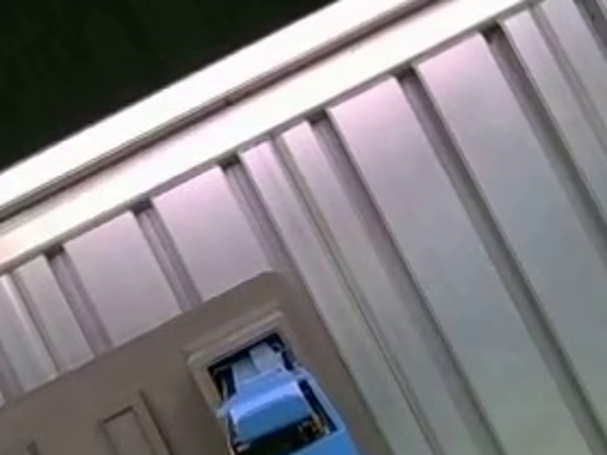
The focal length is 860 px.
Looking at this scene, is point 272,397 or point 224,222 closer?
point 272,397

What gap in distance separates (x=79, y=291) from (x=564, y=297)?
195 millimetres

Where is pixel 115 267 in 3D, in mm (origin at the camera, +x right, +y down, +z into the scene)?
(-75, 16, 338)

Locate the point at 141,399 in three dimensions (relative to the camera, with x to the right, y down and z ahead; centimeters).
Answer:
(-6.1, 6.5, 32.0)

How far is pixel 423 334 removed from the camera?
0.351 metres

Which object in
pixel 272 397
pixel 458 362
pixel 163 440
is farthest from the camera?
pixel 458 362

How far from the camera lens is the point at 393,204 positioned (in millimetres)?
351

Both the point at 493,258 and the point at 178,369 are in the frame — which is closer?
the point at 178,369

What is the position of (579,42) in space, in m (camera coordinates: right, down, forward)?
(0.111, -0.075, 0.360)

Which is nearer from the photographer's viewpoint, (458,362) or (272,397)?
(272,397)

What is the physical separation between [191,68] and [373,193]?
0.805 meters

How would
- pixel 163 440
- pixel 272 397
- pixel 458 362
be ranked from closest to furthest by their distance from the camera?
pixel 272 397
pixel 163 440
pixel 458 362

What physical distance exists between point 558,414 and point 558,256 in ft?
0.207

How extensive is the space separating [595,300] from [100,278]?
0.650 feet

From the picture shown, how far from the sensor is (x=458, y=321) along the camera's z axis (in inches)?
13.83

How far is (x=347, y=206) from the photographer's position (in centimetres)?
34.9

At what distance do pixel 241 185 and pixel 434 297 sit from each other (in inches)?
3.52

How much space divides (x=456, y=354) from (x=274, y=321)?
0.087m

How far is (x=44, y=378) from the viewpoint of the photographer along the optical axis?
1.093 feet

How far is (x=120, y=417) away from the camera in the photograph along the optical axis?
0.321m

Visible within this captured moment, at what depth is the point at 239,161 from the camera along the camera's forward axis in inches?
13.67

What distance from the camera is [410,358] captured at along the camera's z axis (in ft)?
1.147

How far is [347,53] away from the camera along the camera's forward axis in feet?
1.154
